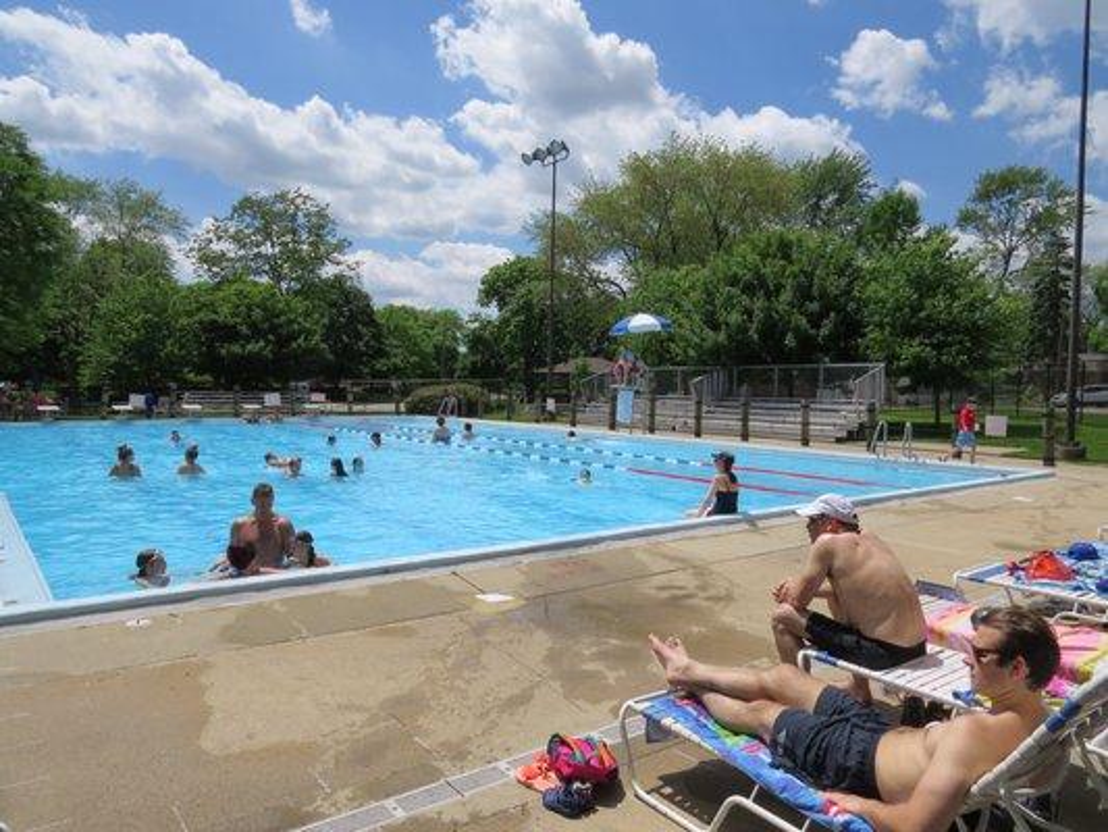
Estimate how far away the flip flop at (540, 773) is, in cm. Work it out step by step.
Edges: (515, 779), (549, 761)
Actual span ≈ 18.3 cm
Span in the image = √((549 − 515)² + (779 − 761)²) = 38 px
Focal length ≈ 820 px
Distance from the camera = focal length × actual span / span in the image = 820 × 18.3 / 38 = 394.9 cm
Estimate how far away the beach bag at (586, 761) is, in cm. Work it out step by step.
Edges: (545, 755), (618, 763)
Actual span ≈ 33.9 cm
Span in the image = √((618 − 545)² + (763 − 755)²) = 73 px
Distance from the camera = focal length × actual span / span in the image = 820 × 33.9 / 73 = 380.8 cm
